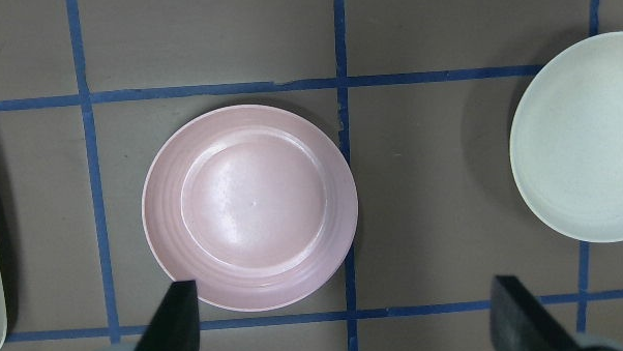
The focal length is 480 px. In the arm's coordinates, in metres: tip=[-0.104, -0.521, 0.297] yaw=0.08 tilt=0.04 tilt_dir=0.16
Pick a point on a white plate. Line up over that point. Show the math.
White plate: at (571, 135)
Spot straight below the gripper: (307, 141)
Error right in the picture ≈ 0.258 m
Error up in the picture ≈ 0.000 m
Picture right, in the arm's axes = (cos(yaw), sin(yaw)) = (cos(0.08), sin(0.08)) = (0.997, 0.080)
Picture up, in the arm's axes = (-sin(yaw), cos(yaw)) = (-0.080, 0.997)
Move = error right × picture right + error up × picture up = 0.258 × (0.997, 0.080) + 0.000 × (-0.080, 0.997) = (0.257, 0.021) m
Goal = tip + move = (-0.104, -0.521) + (0.257, 0.021) = (0.153, -0.500) m
Length of the move = √(0.257² + 0.021²) = 0.258 m
Already lined up (within 0.02 m)? 0.258 ≥ 0.02, so no
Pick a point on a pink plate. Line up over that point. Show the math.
Pink plate: at (251, 208)
Spot straight below the gripper: (307, 141)
Error right in the picture ≈ -0.057 m
Error up in the picture ≈ -0.067 m
Picture right, in the arm's axes = (cos(yaw), sin(yaw)) = (cos(0.08), sin(0.08)) = (0.997, 0.080)
Picture up, in the arm's axes = (-sin(yaw), cos(yaw)) = (-0.080, 0.997)
Move = error right × picture right + error up × picture up = -0.057 × (0.997, 0.080) + (-0.067) × (-0.080, 0.997) = (-0.051, -0.071) m
Goal = tip + move = (-0.104, -0.521) + (-0.051, -0.071) = (-0.155, -0.592) m
Length of the move = √((-0.051)² + (-0.071)²) = 0.087 m
Already lined up (within 0.02 m)? 0.087 ≥ 0.02, so no
